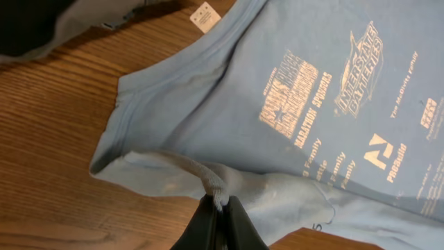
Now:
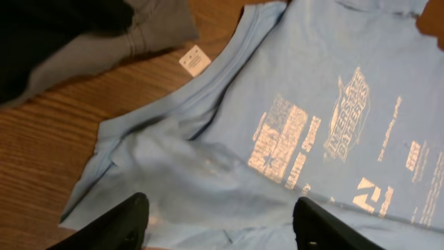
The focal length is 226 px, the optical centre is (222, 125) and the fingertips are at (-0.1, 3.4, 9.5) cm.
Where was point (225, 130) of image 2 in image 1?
[236, 85]
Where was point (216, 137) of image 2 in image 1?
[229, 92]
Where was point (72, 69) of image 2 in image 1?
[92, 16]
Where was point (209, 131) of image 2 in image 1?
[222, 86]
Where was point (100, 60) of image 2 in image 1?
[117, 8]
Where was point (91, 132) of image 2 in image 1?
[111, 86]
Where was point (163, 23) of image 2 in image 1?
out of view
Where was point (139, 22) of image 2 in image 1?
out of view
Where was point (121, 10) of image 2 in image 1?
out of view
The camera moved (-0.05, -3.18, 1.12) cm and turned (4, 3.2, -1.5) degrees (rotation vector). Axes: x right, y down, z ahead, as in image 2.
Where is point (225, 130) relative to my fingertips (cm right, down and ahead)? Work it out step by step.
In image 1: (236, 85)
Lens distortion: small
With the camera's turn undone = (236, 85) rotated by (-4, -3.2, 1.5) degrees = (224, 101)
Disparity in y = 101 - 130 = -29 px
Pixels from centre = 101 - 125 = -24 px
Depth = (focal length * move down - pixels from centre * move ahead) / disparity = (226 * (-3.18) - (-24) * 1.12) / (-29) = (-718.68 - (-26.88)) / (-29) = -691.8 / (-29) = 23.9 cm
Right of the camera = (x - centre x) * depth / focal length = (225 - 222) * 23.9 / 226 = 0.3 cm
Down from the camera = (y - centre y) * depth / focal length = (130 - 125) * 23.9 / 226 = 0.5 cm
Offset = (right, down, depth) - fingertips = (0.3, 0.5, 23.9) - (-0.1, 3.4, 9.5) = (0.4, -2.9, 14.4) cm
Is that point where the fingertips would close? no
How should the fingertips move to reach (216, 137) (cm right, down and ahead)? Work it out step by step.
In image 1: (229, 92)
Lens distortion: small
With the camera's turn undone = (229, 92) rotated by (-4, -3.2, 1.5) degrees = (217, 108)
Disparity in y = 108 - 137 = -29 px
Pixels from centre = 108 - 125 = -17 px
Depth = (focal length * move down - pixels from centre * move ahead) / disparity = (226 * (-3.18) - (-17) * 1.12) / (-29) = (-718.68 - (-19.04)) / (-29) = -699.64 / (-29) = 24.1 cm
Right of the camera = (x - centre x) * depth / focal length = (216 - 222) * 24.1 / 226 = -0.6 cm
Down from the camera = (y - centre y) * depth / focal length = (137 - 125) * 24.1 / 226 = 1.3 cm
Offset = (right, down, depth) - fingertips = (-0.6, 1.3, 24.1) - (-0.1, 3.4, 9.5) = (-0.5, -2.1, 14.6) cm
Is that point where the fingertips would close? no
